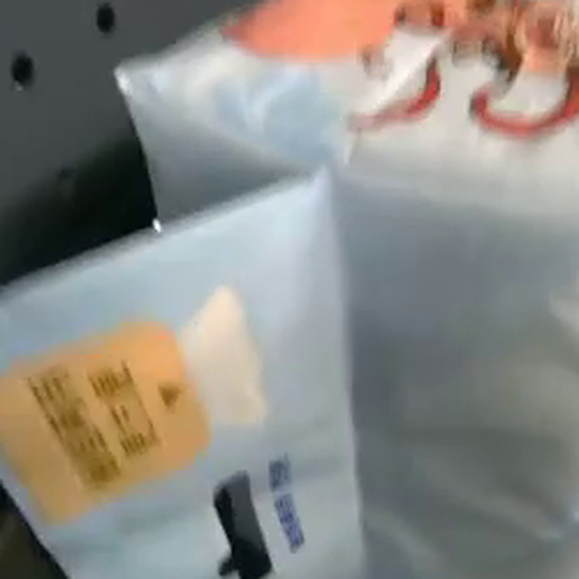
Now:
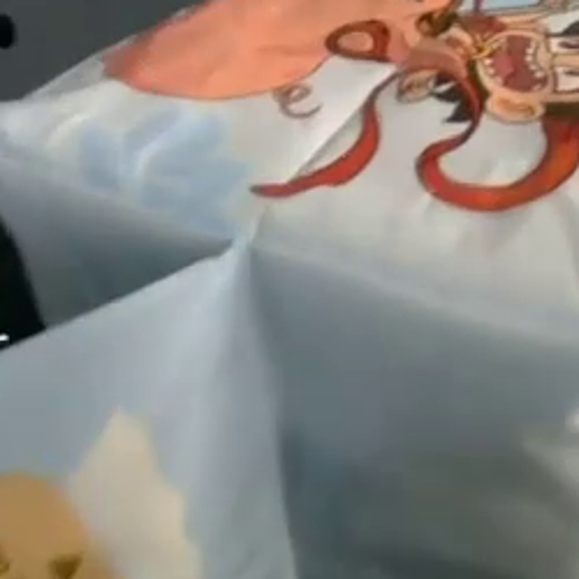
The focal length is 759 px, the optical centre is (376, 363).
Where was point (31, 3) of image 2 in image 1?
out of view
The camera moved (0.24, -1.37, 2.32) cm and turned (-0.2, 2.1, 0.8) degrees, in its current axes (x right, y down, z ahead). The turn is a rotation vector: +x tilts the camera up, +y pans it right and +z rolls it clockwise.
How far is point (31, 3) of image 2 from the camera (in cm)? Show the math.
Match in image 1: out of view, so can't triangulate
Estimated depth: about 14.0 cm
